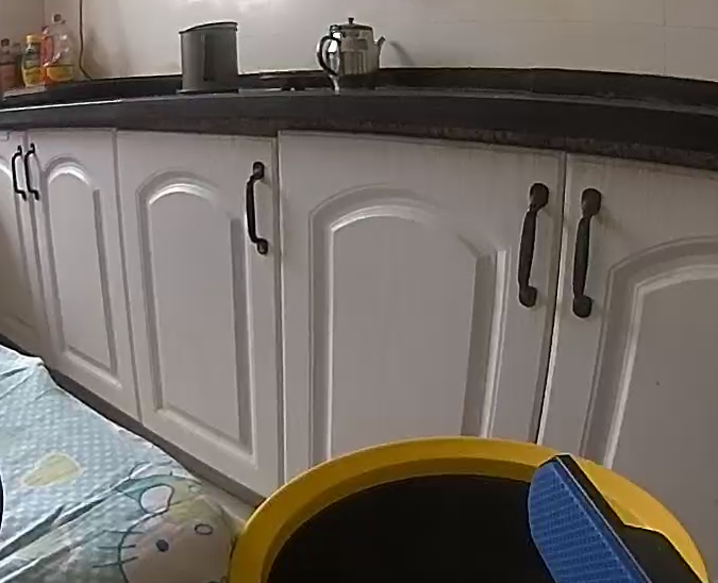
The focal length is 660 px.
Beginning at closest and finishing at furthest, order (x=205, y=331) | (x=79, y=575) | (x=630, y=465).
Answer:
(x=79, y=575), (x=630, y=465), (x=205, y=331)

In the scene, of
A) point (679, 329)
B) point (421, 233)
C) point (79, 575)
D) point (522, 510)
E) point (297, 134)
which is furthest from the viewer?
point (297, 134)

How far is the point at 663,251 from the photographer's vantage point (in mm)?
582

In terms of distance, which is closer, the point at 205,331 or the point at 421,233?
the point at 421,233

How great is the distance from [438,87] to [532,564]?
102.6cm

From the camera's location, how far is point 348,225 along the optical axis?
81.4 cm

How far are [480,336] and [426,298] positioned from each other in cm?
8.1

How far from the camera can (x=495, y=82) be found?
1212 mm

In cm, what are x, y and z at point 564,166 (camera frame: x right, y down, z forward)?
(20.8, -12.3, 62.4)

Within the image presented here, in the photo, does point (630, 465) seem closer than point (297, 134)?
Yes

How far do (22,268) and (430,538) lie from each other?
135.1cm

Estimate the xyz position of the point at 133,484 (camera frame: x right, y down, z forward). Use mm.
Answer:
(-118, 104, 323)

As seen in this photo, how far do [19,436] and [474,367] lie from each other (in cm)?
52.1

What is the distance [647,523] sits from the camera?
14.53 inches

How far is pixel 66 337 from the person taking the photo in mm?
1397

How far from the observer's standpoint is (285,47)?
1.517m

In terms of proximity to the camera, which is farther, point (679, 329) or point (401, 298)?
point (401, 298)

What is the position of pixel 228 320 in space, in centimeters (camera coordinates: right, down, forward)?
(-20.3, 4.6, 100.4)

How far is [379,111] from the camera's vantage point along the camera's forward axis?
0.725 m

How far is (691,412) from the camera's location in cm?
59.6

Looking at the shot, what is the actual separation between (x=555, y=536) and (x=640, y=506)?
0.330 m

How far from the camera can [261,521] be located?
1.217 ft

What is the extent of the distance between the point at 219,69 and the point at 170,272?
540 millimetres
